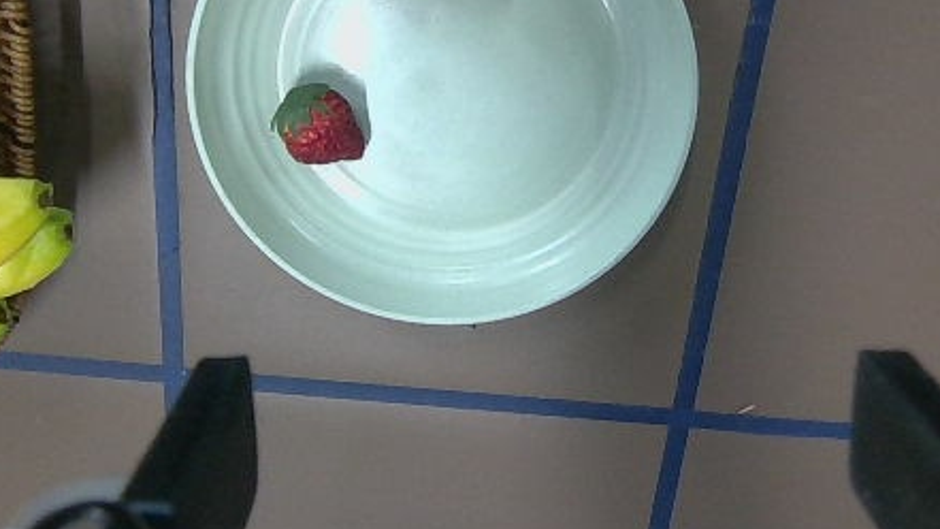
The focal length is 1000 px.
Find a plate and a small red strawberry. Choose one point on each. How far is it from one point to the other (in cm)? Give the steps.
Plate: pixel (521, 92), depth ≈ 40.1 cm
Small red strawberry: pixel (314, 120), depth ≈ 38.2 cm
Offset across the image ≈ 8.1 cm
Depth offset = 40.1 − 38.2 = 1.9 cm
Distance = √(offset across the image² + depth offset²) = √(8.1² + 1.9²) = 8.3 cm
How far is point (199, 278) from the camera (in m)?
0.444
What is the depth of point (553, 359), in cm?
45.6
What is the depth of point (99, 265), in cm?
44.3
